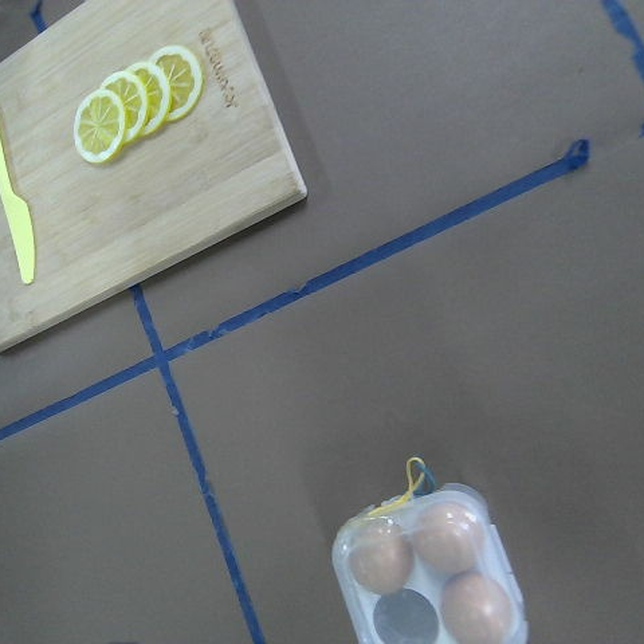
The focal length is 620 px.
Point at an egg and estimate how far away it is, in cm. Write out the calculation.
Location: (475, 603)
Edge pixels: (442, 608), (511, 608)
Size in the image = 511 - 442 = 69 px
True size ≈ 3.5 cm
Distance = focal length × true size / size in the image = 620 × 3.5 / 69 = 31.4 cm
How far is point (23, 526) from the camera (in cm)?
54.7
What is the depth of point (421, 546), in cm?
32.6
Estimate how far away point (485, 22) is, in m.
0.418
